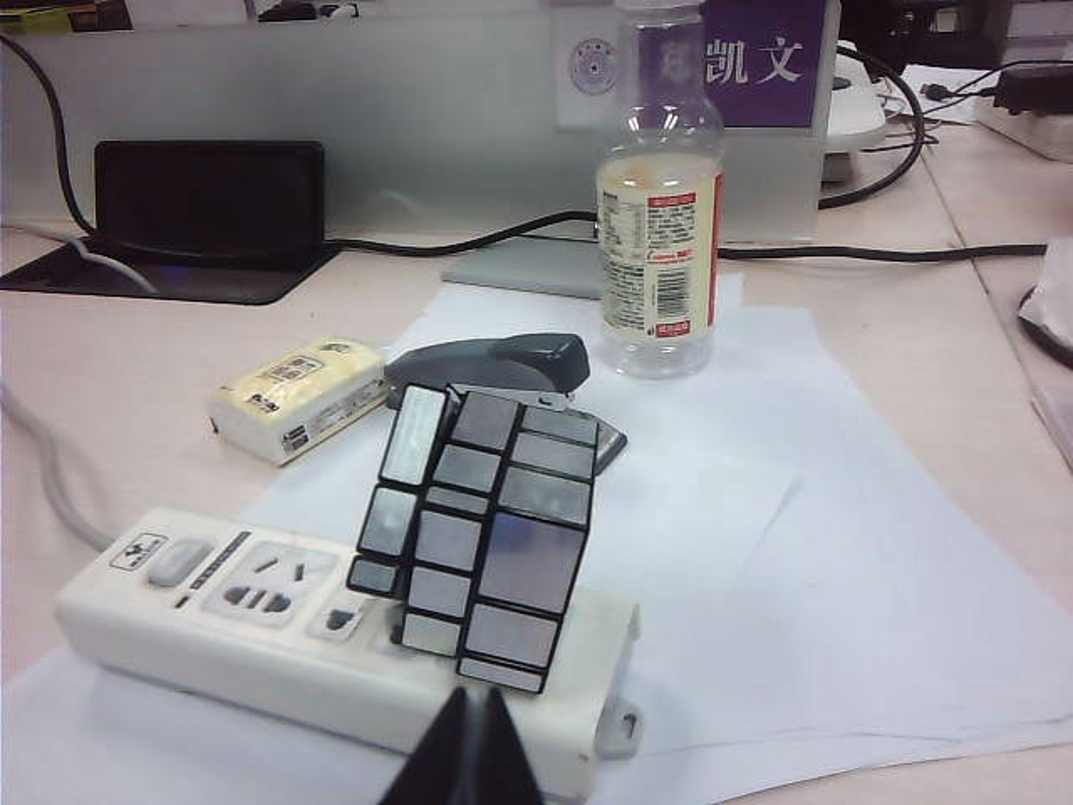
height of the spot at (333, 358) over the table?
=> It's 3.0 cm up.
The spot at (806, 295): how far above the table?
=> Its height is 0.0 cm.
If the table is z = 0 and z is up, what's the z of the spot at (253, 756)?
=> It's 0.0 cm up.
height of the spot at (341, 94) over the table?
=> Its height is 11.1 cm.
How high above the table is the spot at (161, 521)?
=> It's 3.6 cm up.
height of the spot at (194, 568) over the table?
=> Its height is 3.7 cm.
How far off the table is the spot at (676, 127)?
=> It's 13.1 cm up.
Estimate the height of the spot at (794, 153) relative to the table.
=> Its height is 6.6 cm.
